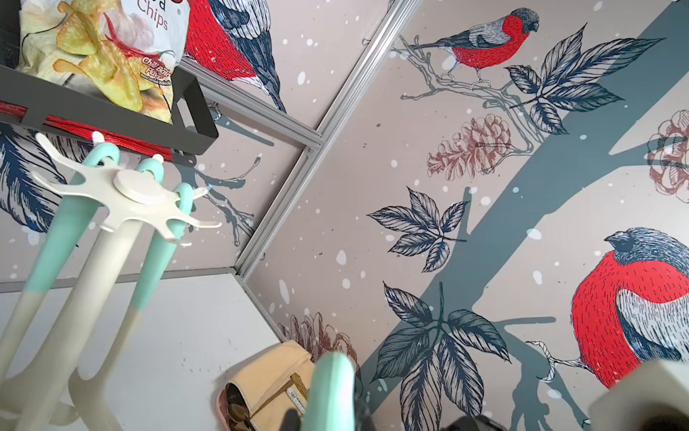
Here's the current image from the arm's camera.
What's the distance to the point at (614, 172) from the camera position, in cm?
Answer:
60.4 cm.
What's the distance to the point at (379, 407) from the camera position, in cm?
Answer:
76.3 cm.
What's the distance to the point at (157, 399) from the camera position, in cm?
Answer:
49.8 cm.
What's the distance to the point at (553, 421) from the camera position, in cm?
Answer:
61.5 cm.
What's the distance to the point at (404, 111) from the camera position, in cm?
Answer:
78.4 cm.
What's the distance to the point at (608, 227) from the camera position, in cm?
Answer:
60.1 cm.
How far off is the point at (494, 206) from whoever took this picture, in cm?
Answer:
68.5 cm.
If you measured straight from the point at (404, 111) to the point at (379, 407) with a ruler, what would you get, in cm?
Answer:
64.8 cm.
